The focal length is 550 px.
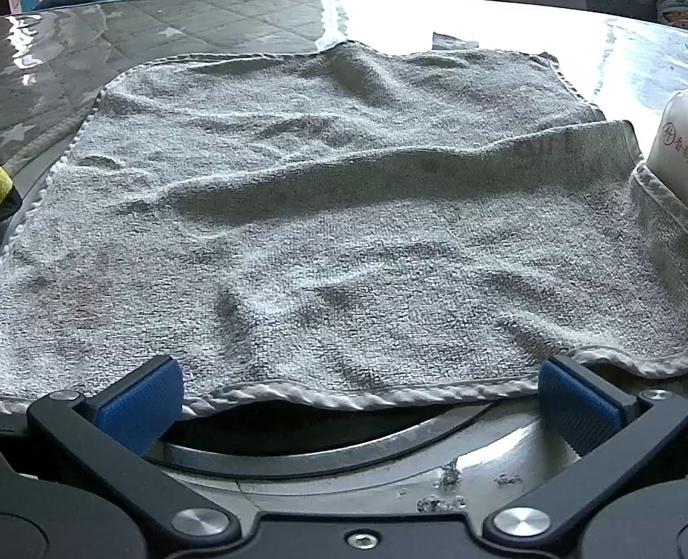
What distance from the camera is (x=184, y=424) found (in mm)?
142

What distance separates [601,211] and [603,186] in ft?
0.060

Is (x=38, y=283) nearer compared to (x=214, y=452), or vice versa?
(x=214, y=452)

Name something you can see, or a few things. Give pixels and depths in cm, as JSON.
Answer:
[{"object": "grey towel", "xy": [333, 211], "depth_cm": 21.1}]

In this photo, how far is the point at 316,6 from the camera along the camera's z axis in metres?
0.465

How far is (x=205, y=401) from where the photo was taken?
14.2 cm

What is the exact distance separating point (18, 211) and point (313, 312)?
0.143m

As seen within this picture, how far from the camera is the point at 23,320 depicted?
16.2 cm

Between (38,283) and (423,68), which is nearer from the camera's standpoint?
(38,283)

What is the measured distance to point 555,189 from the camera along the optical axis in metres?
0.221

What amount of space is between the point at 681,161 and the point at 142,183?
22.1 centimetres

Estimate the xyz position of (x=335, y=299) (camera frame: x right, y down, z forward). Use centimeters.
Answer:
(-0.3, 0.6, 17.2)

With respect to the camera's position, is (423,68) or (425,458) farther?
(423,68)

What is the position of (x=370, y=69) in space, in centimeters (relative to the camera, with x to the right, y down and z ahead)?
(1.4, -11.7, 29.3)

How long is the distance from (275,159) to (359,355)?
11.6 centimetres

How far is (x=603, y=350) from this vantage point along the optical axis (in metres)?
0.150

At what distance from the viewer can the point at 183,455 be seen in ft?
0.442

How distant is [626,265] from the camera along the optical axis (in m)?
0.182
